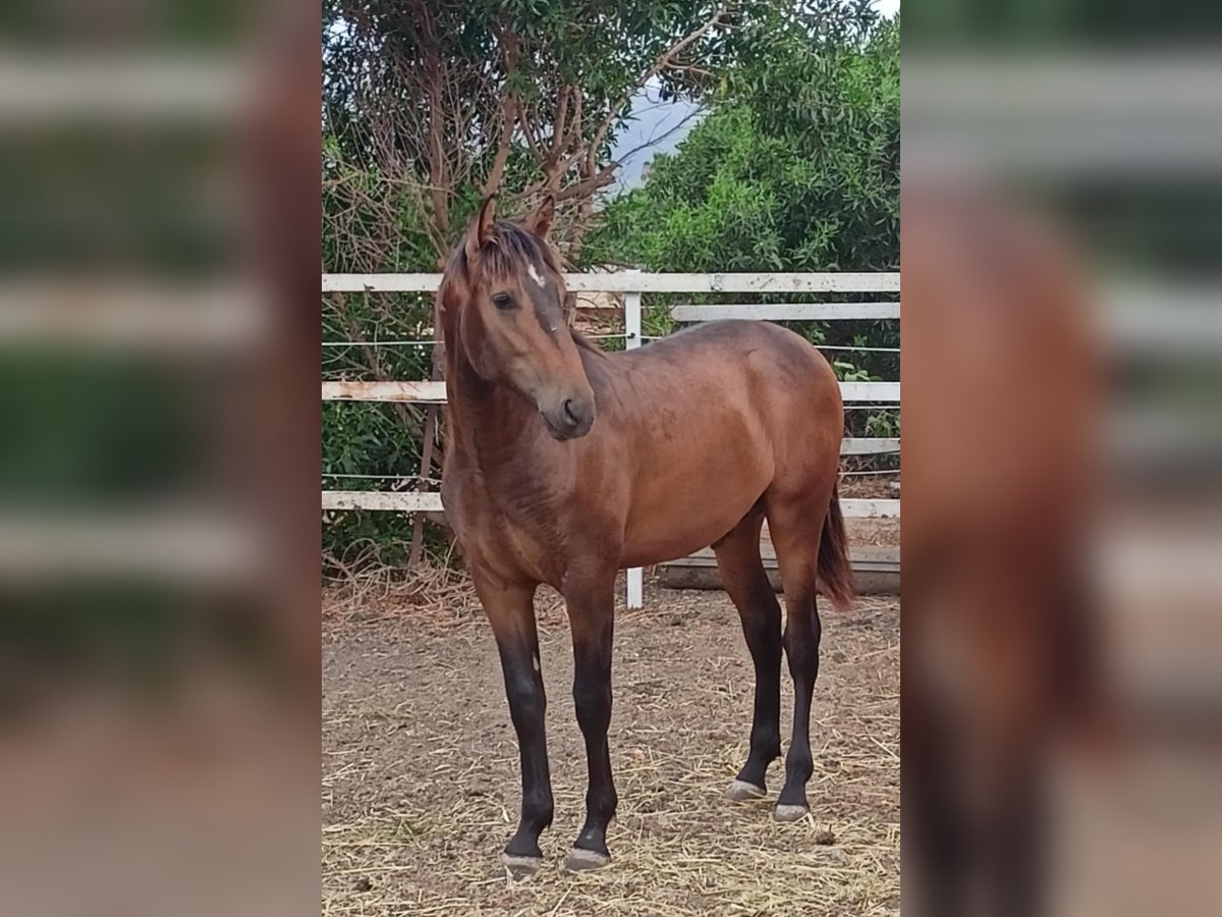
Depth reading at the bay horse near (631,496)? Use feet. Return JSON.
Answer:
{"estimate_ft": 15.6}
